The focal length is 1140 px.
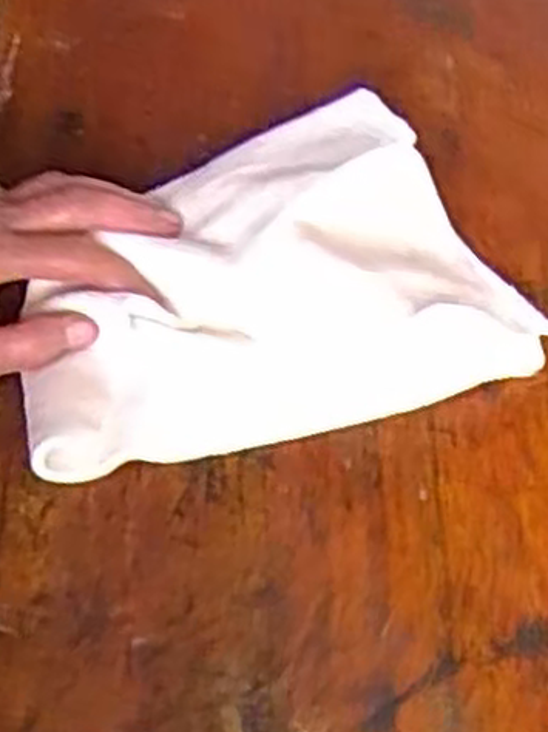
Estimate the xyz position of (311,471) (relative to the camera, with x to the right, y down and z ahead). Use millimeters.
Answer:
(15, 43, 457)

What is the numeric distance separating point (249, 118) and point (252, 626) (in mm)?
272

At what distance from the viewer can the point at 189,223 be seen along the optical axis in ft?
1.696

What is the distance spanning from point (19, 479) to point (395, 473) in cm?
15.2

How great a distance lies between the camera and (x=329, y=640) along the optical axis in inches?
16.34

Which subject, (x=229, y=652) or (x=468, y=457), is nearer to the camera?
(x=229, y=652)

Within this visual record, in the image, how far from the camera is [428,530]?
439mm

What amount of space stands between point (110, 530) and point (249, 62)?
28.9 cm

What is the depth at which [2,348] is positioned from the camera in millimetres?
475

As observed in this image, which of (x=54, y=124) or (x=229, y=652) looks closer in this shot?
(x=229, y=652)

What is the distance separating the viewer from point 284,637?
416 mm

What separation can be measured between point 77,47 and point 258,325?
0.770 feet

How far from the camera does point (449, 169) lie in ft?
1.846

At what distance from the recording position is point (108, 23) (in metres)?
0.649

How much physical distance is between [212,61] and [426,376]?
243 mm

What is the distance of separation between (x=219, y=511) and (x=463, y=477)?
9.9 centimetres

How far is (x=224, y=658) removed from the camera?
412 millimetres

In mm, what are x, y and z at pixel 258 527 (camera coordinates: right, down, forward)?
(-6, 64, 443)

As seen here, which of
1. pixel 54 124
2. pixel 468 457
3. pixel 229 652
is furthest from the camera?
pixel 54 124

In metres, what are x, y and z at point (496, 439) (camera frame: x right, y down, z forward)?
(0.092, 0.031, 0.465)

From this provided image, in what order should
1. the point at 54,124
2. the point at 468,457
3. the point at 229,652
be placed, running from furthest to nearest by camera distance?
the point at 54,124 > the point at 468,457 > the point at 229,652

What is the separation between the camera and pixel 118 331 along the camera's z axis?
1.615ft
